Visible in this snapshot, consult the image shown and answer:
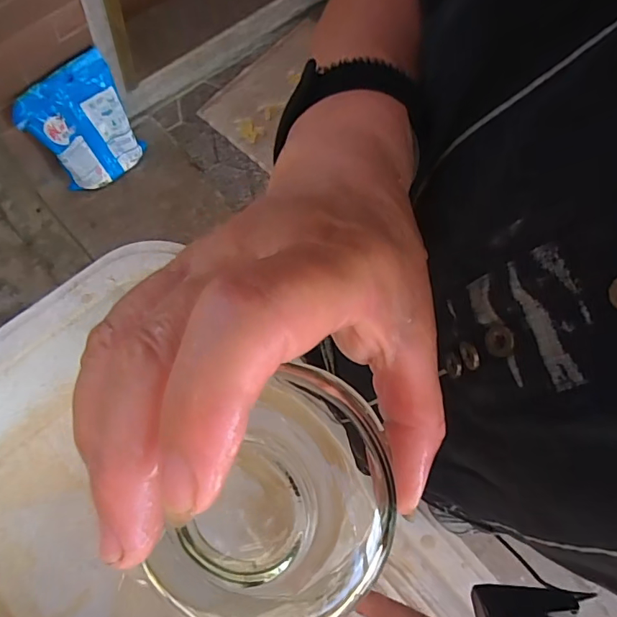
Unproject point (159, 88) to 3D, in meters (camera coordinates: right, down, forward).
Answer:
(-0.472, -0.657, 1.468)

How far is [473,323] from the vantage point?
22.6 centimetres

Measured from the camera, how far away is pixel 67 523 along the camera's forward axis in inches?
23.55

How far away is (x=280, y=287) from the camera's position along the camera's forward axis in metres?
0.089

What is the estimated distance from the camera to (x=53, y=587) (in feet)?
1.837

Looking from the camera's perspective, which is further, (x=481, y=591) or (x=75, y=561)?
(x=75, y=561)

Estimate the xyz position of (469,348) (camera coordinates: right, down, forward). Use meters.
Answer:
(0.075, 0.022, 0.225)

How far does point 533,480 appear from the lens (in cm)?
20.8

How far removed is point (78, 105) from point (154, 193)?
28.9 cm

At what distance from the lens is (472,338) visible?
0.225 meters

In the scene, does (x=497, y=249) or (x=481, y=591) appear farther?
(x=481, y=591)

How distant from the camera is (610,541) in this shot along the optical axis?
188mm

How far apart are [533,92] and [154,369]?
184mm

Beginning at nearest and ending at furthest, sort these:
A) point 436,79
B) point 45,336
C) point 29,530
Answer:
1. point 436,79
2. point 45,336
3. point 29,530

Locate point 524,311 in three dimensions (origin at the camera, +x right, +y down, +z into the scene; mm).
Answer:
(92, 4, 210)

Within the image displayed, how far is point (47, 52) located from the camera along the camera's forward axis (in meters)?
1.115

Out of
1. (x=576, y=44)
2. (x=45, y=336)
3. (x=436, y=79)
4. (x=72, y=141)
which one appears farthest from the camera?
(x=72, y=141)

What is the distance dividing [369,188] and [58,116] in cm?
131.9

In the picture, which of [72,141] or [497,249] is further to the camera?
[72,141]

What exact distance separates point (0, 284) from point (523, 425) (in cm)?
148.5

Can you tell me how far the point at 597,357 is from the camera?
0.622 feet

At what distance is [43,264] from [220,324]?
1.472 meters

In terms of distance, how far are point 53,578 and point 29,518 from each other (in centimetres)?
9.1
